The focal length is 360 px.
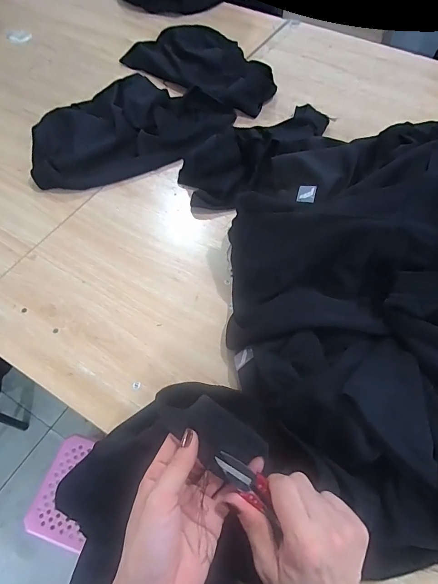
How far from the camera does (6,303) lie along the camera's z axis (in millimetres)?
560

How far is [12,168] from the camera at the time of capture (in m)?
0.71

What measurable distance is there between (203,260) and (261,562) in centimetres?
43.8

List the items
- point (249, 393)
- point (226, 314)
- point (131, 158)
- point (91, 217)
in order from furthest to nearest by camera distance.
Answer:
point (131, 158), point (91, 217), point (226, 314), point (249, 393)

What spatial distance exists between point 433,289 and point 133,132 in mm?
606

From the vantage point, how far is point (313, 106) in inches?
32.26

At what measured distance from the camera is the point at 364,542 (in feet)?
0.90

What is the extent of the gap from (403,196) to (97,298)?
45.5 centimetres

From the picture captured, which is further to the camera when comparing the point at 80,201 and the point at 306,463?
the point at 80,201

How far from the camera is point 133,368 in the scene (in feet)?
1.69

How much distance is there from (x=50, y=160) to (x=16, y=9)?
2.254ft

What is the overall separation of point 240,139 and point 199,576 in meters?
0.65

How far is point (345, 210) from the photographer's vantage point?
0.46m

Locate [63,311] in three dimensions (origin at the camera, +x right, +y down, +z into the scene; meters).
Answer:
(-0.241, 0.031, 0.558)

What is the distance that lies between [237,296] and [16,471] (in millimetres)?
1049

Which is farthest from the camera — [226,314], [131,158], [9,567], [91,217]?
[9,567]

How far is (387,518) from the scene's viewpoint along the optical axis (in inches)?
15.51

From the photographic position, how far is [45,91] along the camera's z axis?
83.8 centimetres

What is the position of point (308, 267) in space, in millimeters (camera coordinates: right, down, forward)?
(118, -32, 477)

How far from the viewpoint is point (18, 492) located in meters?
1.10

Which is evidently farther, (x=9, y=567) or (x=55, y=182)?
(x=9, y=567)

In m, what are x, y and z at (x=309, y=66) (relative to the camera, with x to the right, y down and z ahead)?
(0.229, -0.575, 0.915)
